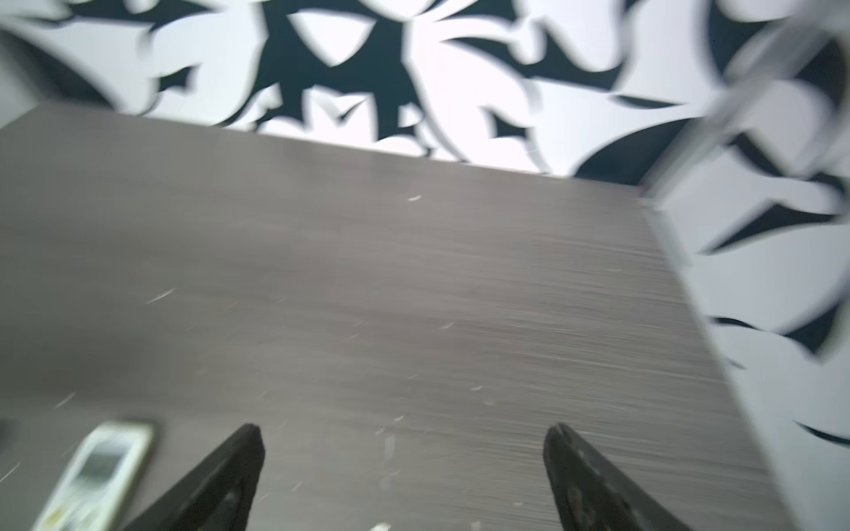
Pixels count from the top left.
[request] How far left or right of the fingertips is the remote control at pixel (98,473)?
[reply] left by 26.6 centimetres
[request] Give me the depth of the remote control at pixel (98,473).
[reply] 25.8 centimetres
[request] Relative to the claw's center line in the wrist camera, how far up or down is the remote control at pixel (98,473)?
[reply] down by 17.9 centimetres
